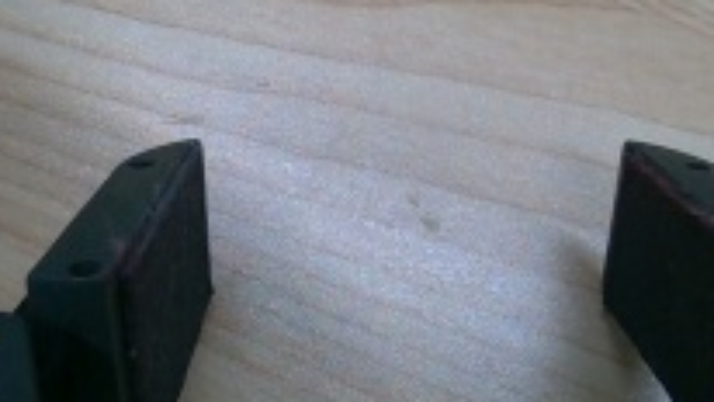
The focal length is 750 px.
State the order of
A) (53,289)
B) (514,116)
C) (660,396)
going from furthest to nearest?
1. (514,116)
2. (660,396)
3. (53,289)

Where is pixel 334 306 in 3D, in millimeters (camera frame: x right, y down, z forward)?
(-3, 15, 106)

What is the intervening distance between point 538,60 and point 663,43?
2.3cm

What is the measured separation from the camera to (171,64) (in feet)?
0.409

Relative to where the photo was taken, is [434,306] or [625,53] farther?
[625,53]

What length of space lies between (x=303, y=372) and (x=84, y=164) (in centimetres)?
4.8

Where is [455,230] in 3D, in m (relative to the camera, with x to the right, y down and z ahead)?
(0.015, 0.004, 0.111)

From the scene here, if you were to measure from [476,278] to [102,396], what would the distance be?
57mm

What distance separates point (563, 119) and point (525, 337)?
1.48 inches

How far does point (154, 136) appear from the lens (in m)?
0.118

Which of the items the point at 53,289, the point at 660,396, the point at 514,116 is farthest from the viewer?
the point at 514,116

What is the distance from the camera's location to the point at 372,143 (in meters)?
0.118

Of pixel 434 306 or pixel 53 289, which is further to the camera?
pixel 434 306

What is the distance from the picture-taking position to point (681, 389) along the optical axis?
7.8 centimetres

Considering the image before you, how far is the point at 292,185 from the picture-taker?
0.114 m

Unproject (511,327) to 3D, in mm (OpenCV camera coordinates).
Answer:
(21, 17, 105)

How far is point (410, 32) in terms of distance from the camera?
0.421ft

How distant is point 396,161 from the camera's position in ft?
0.382

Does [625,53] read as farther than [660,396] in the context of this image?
Yes

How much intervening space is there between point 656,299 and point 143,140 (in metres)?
0.078

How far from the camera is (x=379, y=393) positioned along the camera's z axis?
0.100m

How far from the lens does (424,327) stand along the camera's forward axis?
104 millimetres

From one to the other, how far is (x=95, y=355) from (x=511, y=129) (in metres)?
0.076
